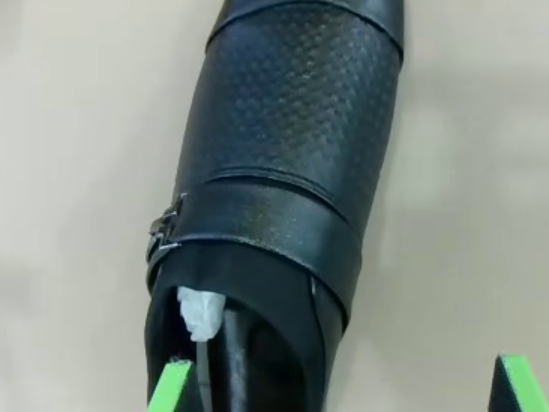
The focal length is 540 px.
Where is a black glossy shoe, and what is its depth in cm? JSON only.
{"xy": [290, 116], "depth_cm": 18.9}
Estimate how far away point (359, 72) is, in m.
0.199
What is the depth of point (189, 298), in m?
0.165
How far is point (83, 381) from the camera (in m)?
0.286
